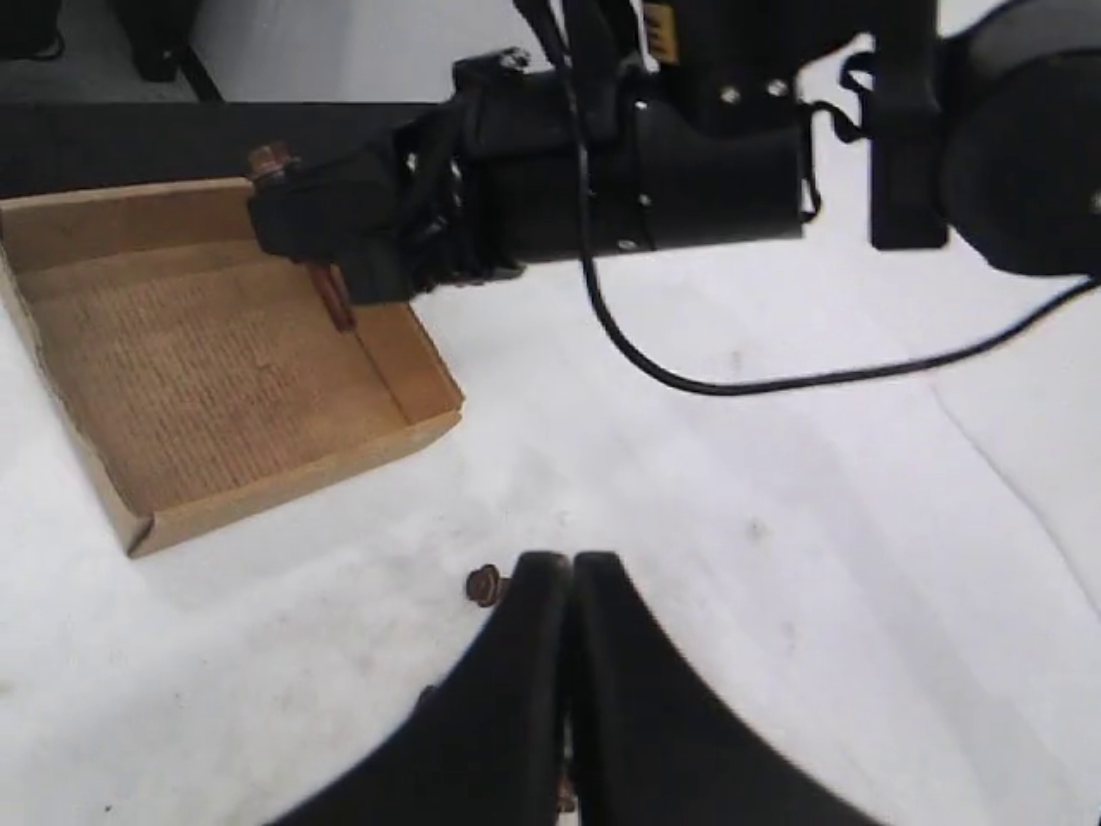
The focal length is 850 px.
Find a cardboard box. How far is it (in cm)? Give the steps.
Location: (196, 365)
Edge pixels: (151, 185), (303, 492)
Span in pixels = sqrt((303 - 151)**2 + (492 - 185)**2) = 343 px
True span ~ 15.7 cm
Distance from the camera = focal length * true span / span in pixels = 850 * 15.7 / 343 = 38.9 cm
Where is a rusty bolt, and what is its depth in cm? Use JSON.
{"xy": [487, 585], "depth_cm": 40.4}
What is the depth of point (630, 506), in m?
0.50
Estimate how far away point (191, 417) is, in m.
0.38
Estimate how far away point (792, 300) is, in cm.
74.7
